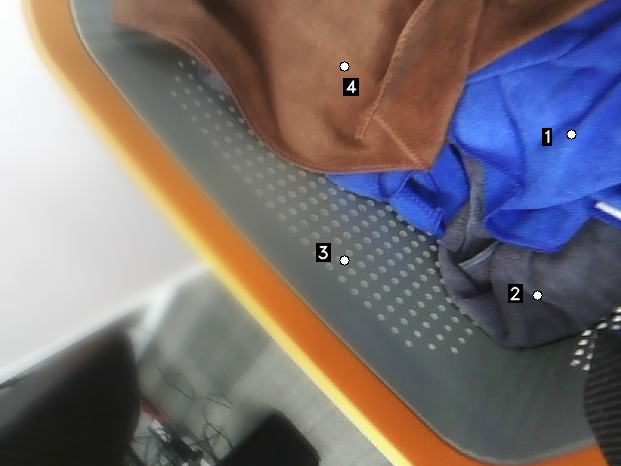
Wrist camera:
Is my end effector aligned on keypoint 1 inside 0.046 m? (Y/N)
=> N
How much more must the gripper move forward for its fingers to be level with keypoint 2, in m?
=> 0.187 m
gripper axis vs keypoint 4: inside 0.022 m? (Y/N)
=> N
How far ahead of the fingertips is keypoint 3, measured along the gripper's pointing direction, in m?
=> 0.198 m
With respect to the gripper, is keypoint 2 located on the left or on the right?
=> right
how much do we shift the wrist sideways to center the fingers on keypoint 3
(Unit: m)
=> 0.008 m left
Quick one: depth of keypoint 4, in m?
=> 0.315 m
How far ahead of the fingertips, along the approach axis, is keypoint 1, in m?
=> 0.178 m
